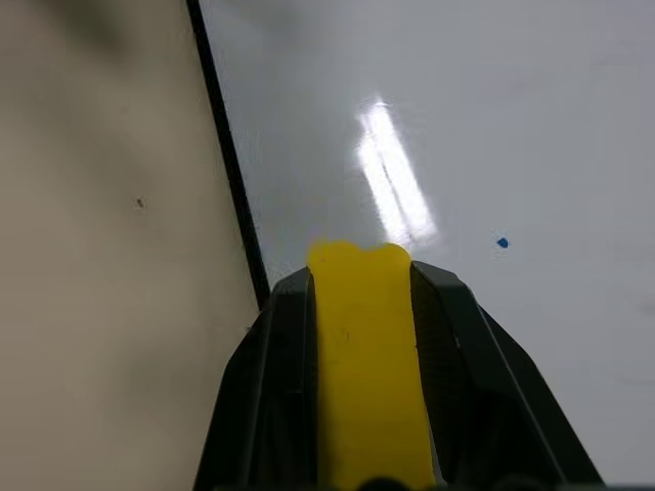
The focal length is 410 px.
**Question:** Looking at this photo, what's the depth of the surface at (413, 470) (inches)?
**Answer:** 3.1 inches.

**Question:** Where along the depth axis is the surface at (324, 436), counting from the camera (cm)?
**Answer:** 7.9 centimetres.

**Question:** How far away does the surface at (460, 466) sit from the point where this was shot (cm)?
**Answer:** 6.7 centimetres.

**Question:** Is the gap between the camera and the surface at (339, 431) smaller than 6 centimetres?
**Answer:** No.

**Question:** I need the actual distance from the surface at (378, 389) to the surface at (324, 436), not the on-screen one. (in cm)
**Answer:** 1.4 centimetres.

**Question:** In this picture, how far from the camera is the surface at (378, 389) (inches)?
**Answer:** 3.2 inches.

